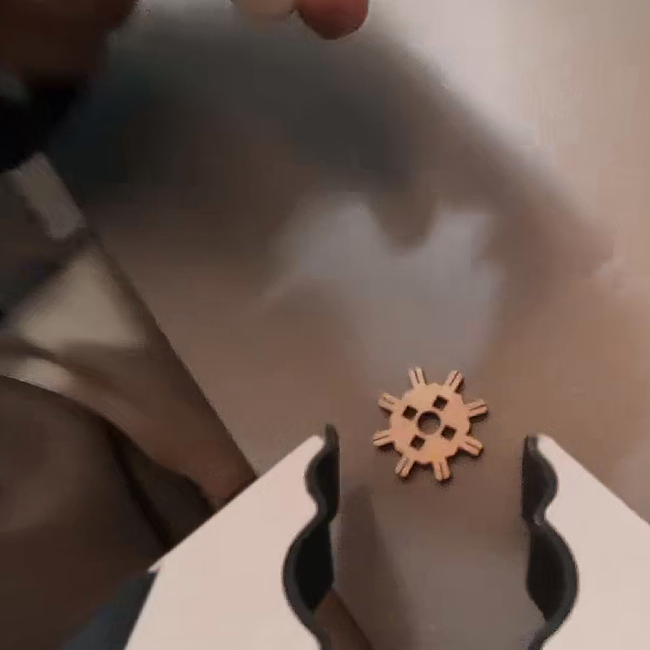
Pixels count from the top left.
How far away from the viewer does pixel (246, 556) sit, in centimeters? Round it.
It's roughly 9 cm from the lens.
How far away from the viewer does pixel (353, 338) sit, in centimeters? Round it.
It's roughly 18 cm from the lens.
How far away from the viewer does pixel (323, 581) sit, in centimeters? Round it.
It's roughly 10 cm from the lens.
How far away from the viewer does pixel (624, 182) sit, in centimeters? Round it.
It's roughly 17 cm from the lens.
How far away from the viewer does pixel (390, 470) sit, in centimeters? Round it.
It's roughly 16 cm from the lens.
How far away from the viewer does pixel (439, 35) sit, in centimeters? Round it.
It's roughly 20 cm from the lens.
